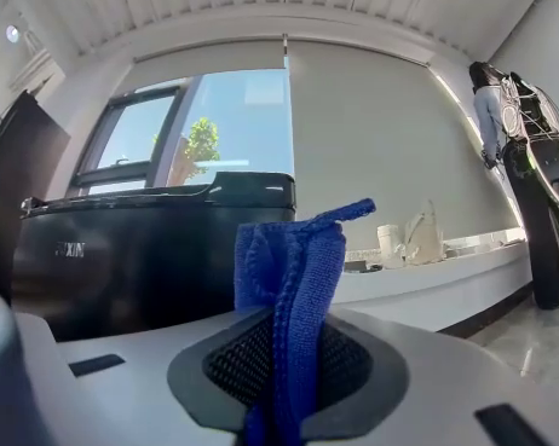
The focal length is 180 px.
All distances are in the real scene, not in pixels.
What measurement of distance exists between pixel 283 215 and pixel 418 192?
120.0 cm

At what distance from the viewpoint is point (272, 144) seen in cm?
108.4

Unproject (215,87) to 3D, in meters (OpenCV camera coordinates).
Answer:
(-0.536, -1.101, 1.244)

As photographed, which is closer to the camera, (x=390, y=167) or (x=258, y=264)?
(x=258, y=264)

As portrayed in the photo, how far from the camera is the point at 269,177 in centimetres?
13.9

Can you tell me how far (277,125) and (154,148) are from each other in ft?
2.772

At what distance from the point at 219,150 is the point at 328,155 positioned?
676 mm

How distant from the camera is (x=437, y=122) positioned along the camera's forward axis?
3.642 feet

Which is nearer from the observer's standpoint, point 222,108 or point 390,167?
point 390,167

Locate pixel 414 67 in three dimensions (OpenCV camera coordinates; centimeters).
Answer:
(149.0, -174.1, 132.2)

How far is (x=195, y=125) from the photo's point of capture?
3.754 ft

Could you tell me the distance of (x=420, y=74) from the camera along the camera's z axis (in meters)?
1.288

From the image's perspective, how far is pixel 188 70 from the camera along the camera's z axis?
121.7 centimetres

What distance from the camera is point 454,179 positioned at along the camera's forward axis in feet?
3.231

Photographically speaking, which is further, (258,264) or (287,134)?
(287,134)

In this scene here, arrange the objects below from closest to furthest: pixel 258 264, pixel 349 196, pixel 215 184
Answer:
pixel 258 264, pixel 215 184, pixel 349 196

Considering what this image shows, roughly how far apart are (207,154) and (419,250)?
1286 millimetres

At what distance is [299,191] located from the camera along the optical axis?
3.118 feet

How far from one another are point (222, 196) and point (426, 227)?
0.931 metres

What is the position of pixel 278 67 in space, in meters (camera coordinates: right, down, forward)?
(-0.022, -1.276, 1.209)

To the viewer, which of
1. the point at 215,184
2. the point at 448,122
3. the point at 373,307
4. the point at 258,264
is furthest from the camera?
the point at 448,122

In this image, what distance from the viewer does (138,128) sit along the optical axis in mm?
1194

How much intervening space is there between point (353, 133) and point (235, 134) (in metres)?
0.777
